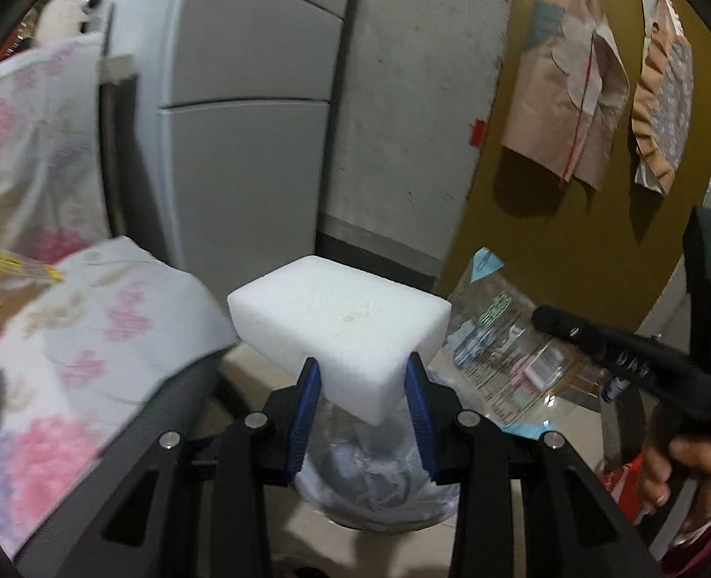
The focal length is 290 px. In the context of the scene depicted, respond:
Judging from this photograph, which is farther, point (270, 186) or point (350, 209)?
point (350, 209)

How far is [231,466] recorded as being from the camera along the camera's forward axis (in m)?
0.054

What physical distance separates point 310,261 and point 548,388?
0.183m

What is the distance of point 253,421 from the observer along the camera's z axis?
7.1cm

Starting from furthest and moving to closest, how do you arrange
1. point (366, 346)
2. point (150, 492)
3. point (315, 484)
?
point (315, 484) → point (366, 346) → point (150, 492)

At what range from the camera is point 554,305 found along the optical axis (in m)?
0.728

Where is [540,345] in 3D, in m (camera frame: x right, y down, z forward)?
(0.130, 0.039, 0.172)

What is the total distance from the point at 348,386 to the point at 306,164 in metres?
0.737

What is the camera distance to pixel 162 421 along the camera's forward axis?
0.127 m

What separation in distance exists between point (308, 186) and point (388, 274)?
41.0cm

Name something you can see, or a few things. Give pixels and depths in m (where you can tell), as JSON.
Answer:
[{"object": "flowered cloth", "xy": [101, 307]}, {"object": "white rectangular foam block", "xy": [338, 321], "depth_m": 0.127}]

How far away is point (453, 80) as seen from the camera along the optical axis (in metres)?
0.601

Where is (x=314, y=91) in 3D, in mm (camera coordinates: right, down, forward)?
(-106, -502, 613)

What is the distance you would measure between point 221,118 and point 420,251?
0.694m

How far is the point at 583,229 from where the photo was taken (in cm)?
58.4

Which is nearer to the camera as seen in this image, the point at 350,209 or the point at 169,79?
the point at 169,79

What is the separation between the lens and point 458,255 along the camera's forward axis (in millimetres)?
799

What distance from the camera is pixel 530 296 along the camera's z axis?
757 mm
